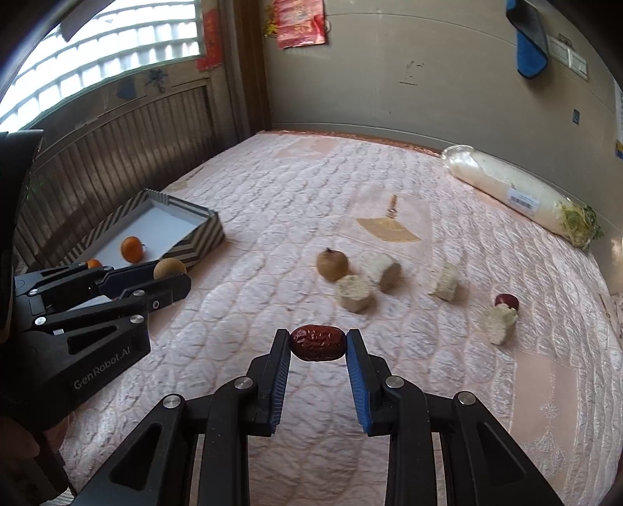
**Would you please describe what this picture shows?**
A black gripper holds a wrinkled reddish-brown fruit above a pale pink quilted surface, with small pale chunks, round items, a patterned tray and a long wrapped package around it.

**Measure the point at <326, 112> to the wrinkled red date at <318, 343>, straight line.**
Around 774 mm, point to point.

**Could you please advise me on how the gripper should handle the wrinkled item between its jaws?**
Please hold it with light, even pressure so that its soft, wrinkled skin isn't crushed.

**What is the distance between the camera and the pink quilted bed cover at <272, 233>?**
Its depth is about 260 mm.

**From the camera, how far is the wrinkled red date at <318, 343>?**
I'd estimate 116 mm.

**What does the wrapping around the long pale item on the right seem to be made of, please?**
Clear plastic

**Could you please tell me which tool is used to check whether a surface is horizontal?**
A spirit level

